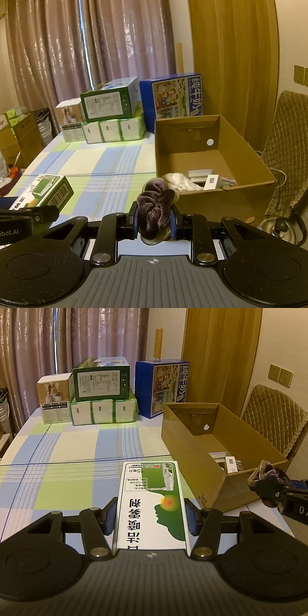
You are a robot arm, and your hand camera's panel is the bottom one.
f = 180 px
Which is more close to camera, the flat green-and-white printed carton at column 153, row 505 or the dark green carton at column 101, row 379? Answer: The flat green-and-white printed carton.
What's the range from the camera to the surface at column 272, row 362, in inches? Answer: About 28.6 inches.
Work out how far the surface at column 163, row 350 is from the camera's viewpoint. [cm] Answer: About 97.2 centimetres.
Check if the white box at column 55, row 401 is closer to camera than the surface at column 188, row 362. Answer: Yes.
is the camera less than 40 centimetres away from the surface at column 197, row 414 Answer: No.
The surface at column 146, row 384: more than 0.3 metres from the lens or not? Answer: Yes.
